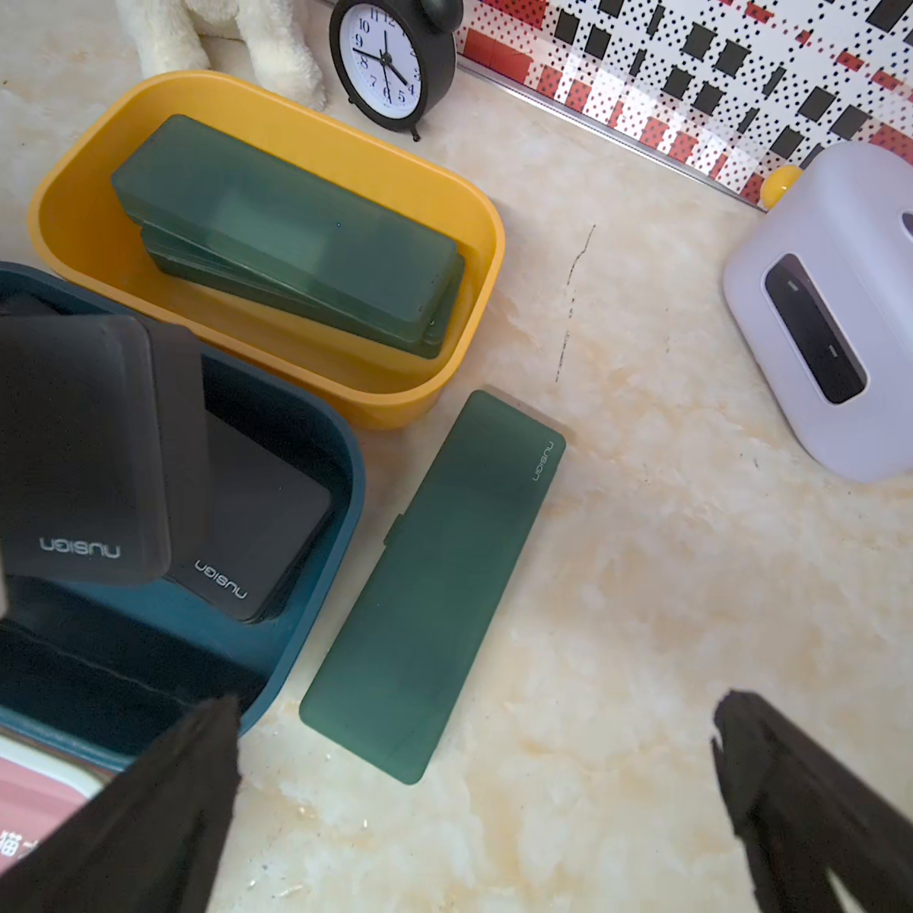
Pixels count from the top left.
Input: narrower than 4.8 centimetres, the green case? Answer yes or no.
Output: No.
